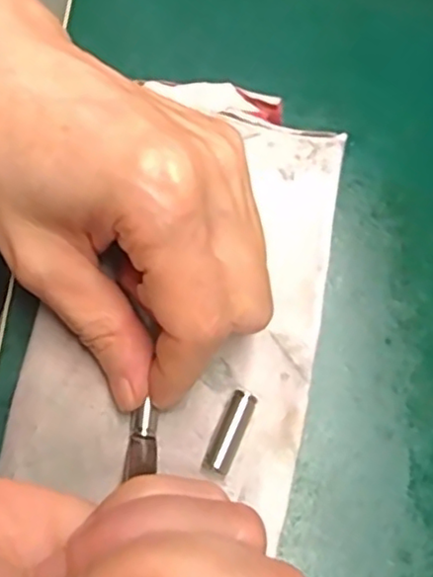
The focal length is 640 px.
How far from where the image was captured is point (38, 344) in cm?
19.2

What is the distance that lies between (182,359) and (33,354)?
55 millimetres

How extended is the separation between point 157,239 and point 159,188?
12 mm

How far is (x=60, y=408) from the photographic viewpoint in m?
0.184

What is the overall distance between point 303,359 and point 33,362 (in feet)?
0.271

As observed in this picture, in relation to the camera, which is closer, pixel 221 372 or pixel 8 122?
pixel 8 122

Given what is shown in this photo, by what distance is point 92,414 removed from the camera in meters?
0.185

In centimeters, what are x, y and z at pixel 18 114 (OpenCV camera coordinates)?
(-4.9, -4.2, 15.8)

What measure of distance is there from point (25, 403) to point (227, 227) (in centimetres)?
8.0

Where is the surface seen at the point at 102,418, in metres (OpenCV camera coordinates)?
(-0.034, 0.039, 0.185)

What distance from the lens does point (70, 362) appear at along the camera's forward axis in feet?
0.623

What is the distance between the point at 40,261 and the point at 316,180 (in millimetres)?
102

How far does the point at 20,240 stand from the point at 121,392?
0.170 ft

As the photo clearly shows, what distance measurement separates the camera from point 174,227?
0.481 ft

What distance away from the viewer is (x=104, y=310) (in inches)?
6.87

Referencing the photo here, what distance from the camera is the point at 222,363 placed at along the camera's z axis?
19.9 cm

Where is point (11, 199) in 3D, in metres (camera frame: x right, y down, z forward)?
(-0.052, -0.022, 0.160)

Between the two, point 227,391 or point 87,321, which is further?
point 227,391

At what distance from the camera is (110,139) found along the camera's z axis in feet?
0.490

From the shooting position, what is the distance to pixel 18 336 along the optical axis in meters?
0.199
